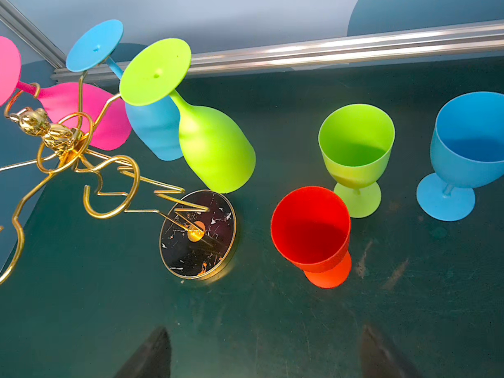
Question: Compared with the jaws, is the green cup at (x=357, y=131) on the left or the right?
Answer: right

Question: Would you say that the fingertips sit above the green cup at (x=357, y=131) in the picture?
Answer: no

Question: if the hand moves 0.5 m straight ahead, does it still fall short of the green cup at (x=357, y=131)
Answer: no

